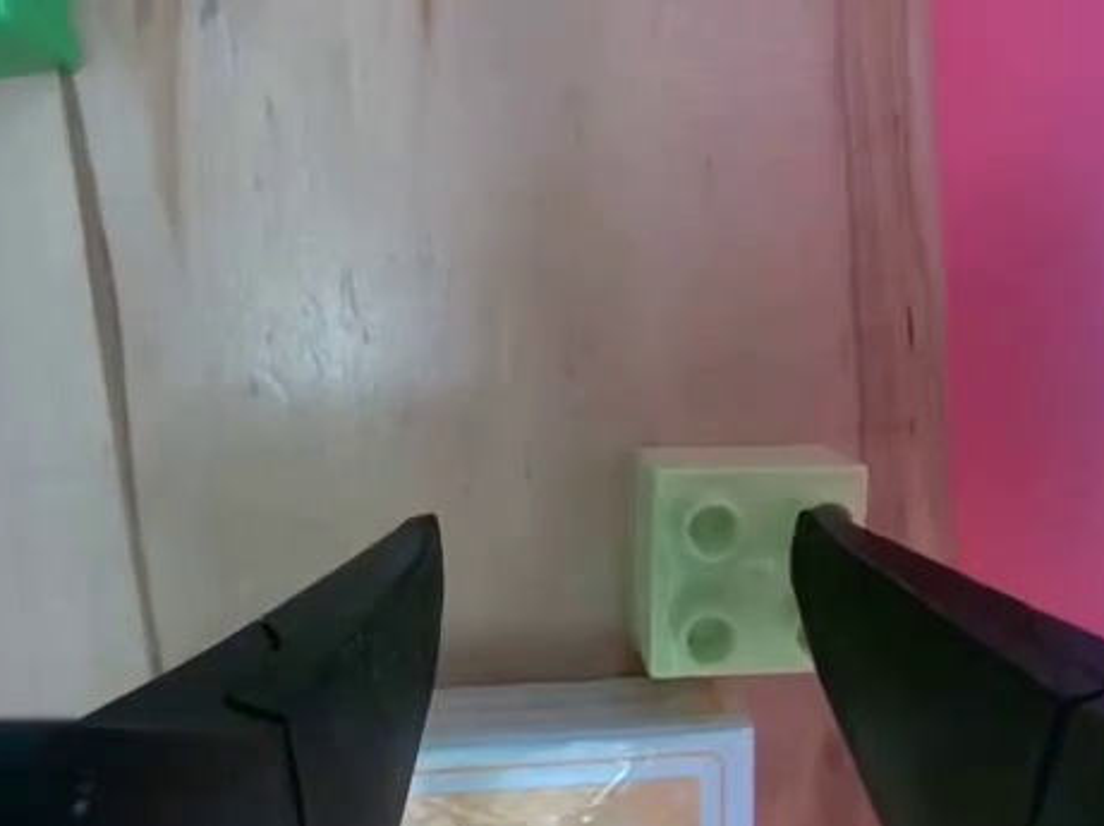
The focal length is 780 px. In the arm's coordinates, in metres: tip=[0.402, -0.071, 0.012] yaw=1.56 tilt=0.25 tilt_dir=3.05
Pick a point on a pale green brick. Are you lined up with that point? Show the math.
Pale green brick: pixel (750, 587)
Going straight down, the gripper lands at: (634, 553)
Gap right in the image ≈ 0.016 m
Gap up in the image ≈ -0.004 m
Image right, in the arm's axes = (cos(yaw), sin(yaw)) = (cos(1.56), sin(1.56)) = (0.011, 1.000)
Image up, in the arm's axes = (-sin(yaw), cos(yaw)) = (-1.000, 0.011)
Move = gap right * image right + gap up * image up = 0.016 * (0.011, 1.000) + (-0.004) * (-1.000, 0.011) = (0.004, 0.016) m
Target = tip + move = (0.402, -0.071) + (0.004, 0.016) = (0.406, -0.055) m
Length of the move = sqrt(0.004^2 + 0.016^2) = 0.016 m
Lined up (within 0.02 m)? 0.016 < 0.02, so yes
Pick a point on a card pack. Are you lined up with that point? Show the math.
Card pack: pixel (566, 803)
Going straight down, the gripper lands at: (634, 553)
Gap right in the image ≈ -0.011 m
Gap up in the image ≈ -0.036 m
Image right, in the arm's axes = (cos(yaw), sin(yaw)) = (cos(1.56), sin(1.56)) = (0.011, 1.000)
Image up, in the arm's axes = (-sin(yaw), cos(yaw)) = (-1.000, 0.011)
Move = gap right * image right + gap up * image up = -0.011 * (0.011, 1.000) + (-0.036) * (-1.000, 0.011) = (0.036, -0.011) m
Target = tip + move = (0.402, -0.071) + (0.036, -0.011) = (0.438, -0.082) m
Length of the move = sqrt(0.036^2 + (-0.011)^2) = 0.038 m
Lined up (within 0.02 m)? 0.038 >= 0.02, so no
